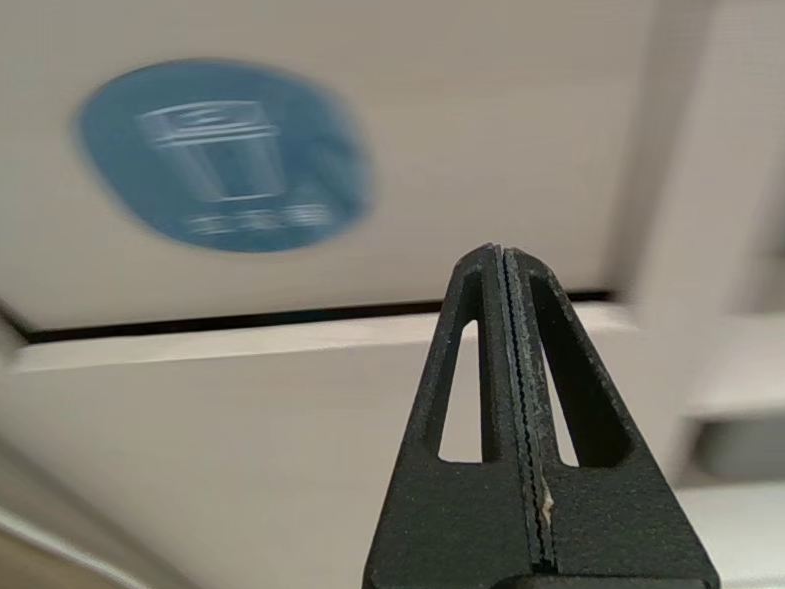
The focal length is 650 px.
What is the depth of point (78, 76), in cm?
20.2
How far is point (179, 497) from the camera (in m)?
0.447
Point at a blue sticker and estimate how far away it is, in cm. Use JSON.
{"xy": [219, 139], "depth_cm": 22.6}
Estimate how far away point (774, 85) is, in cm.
21.7
